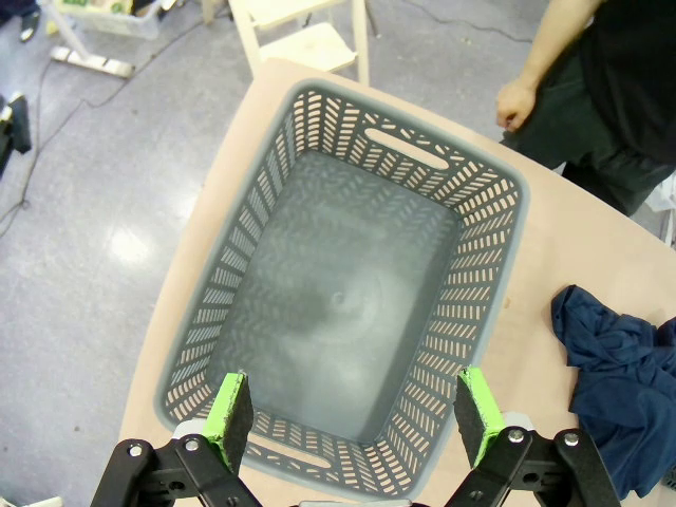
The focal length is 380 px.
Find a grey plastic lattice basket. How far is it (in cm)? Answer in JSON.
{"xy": [351, 287], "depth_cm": 40.2}
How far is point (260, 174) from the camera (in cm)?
29.9
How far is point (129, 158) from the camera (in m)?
1.24
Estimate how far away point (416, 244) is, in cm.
41.4
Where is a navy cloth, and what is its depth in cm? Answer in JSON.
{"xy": [623, 404], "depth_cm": 36.6}
